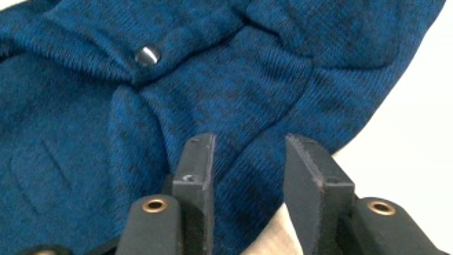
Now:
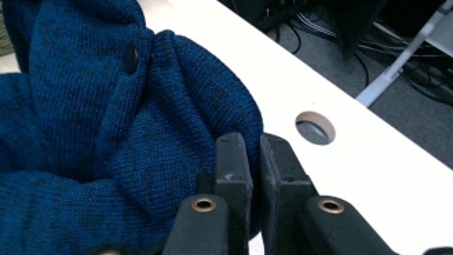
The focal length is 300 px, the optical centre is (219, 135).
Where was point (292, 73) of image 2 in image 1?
out of view
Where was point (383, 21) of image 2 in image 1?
out of view
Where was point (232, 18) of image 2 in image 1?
out of view
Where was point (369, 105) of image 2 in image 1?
out of view
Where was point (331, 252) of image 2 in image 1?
on the gripper
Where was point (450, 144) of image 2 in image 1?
out of view
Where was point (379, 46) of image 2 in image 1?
out of view
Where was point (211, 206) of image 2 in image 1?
on the gripper
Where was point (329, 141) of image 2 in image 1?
out of view
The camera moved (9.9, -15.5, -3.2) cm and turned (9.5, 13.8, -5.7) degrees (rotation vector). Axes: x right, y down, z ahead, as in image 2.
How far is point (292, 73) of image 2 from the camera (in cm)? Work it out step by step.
Match in image 1: out of view, so can't triangulate
Depth by eye ≈ 40.1 cm
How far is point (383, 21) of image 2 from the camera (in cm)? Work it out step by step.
Match in image 1: out of view, so can't triangulate
Depth by eye ≈ 179.1 cm
